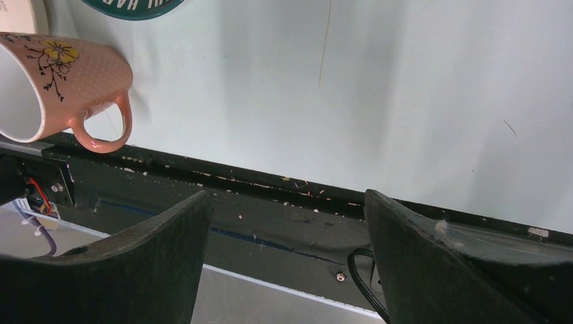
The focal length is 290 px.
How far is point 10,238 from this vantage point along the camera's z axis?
52.3 cm

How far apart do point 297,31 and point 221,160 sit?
5.95 inches

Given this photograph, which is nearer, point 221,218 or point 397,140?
point 397,140

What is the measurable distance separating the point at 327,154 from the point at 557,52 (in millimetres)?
175

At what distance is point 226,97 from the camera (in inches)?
10.92

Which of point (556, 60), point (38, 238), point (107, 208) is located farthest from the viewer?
point (38, 238)

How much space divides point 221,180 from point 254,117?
0.094m

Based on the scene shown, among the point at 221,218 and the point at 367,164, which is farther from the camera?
the point at 221,218

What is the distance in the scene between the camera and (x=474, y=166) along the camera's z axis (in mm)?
233

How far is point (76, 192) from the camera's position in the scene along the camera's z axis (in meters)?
0.407

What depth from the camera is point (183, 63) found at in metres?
0.276

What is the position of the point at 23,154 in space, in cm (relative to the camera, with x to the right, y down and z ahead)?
(-37.2, -1.2, 40.4)

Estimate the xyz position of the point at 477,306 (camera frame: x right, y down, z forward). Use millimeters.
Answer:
(40, 31, 62)

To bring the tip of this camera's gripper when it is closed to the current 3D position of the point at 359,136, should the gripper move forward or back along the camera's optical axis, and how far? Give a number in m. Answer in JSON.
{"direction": "forward", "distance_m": 0.104}

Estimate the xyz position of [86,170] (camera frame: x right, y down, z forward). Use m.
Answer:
(-0.270, 0.010, 0.383)

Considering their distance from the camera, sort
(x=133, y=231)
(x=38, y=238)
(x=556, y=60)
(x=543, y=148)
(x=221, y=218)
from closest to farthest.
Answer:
(x=133, y=231), (x=556, y=60), (x=543, y=148), (x=221, y=218), (x=38, y=238)

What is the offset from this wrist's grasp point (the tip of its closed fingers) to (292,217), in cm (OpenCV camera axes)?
(0.5, 4.1, 15.9)

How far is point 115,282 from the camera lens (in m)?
0.067

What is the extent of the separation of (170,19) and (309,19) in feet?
0.427

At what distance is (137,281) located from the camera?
0.250 ft

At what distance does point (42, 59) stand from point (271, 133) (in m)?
0.185

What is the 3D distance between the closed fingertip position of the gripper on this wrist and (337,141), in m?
0.126

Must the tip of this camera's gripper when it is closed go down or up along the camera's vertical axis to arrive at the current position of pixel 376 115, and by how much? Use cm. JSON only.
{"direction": "up", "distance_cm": 5.6}

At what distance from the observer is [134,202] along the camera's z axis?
0.377 meters

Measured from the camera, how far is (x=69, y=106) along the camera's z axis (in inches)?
9.07

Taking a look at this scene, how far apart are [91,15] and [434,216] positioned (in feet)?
1.268

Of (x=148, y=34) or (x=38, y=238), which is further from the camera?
(x=38, y=238)
